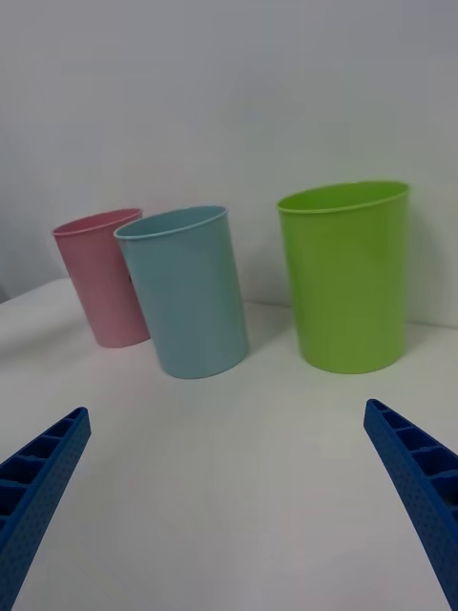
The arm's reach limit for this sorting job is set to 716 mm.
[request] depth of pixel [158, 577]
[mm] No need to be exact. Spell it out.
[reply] Three hundred sixteen millimetres.
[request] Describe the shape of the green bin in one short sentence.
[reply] It is a round, open-topped bin that narrows slightly toward the base.
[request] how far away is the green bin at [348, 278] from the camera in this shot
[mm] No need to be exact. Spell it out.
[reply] Four hundred sixteen millimetres.
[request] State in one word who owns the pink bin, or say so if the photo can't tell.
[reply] Unknown
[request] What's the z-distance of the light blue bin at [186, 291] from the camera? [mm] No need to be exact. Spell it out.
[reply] Four hundred eighty-eight millimetres.
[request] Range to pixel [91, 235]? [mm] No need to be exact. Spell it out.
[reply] Five hundred eighty-nine millimetres.
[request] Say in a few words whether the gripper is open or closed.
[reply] It is open.
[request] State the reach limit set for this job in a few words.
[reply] 716 mm
